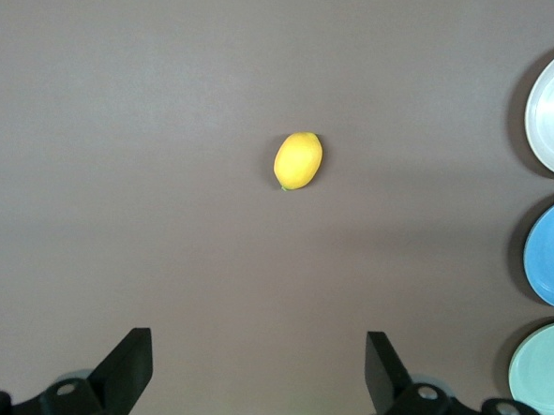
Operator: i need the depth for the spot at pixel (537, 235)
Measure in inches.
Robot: Around 21.7 in
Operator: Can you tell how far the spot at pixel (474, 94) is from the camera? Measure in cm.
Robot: Around 53.0 cm
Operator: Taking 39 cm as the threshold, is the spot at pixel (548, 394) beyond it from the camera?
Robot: Yes
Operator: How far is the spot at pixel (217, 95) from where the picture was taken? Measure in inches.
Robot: Around 21.6 in
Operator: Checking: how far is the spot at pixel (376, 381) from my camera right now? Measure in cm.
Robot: Around 13.3 cm
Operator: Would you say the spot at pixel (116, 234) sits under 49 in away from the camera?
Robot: Yes
